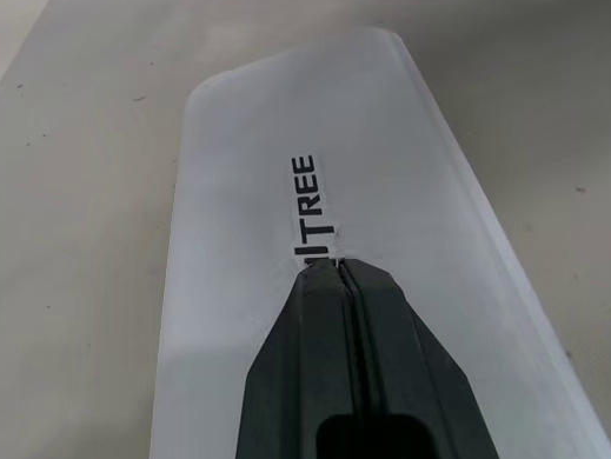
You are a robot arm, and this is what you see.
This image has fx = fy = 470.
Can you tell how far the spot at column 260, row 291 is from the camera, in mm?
105mm
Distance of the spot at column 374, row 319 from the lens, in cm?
6.8cm
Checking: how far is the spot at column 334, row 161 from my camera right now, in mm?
123mm
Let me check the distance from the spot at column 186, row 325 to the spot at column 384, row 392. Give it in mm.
65mm
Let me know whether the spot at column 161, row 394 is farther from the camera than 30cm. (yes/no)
No
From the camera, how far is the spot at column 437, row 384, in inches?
2.4in
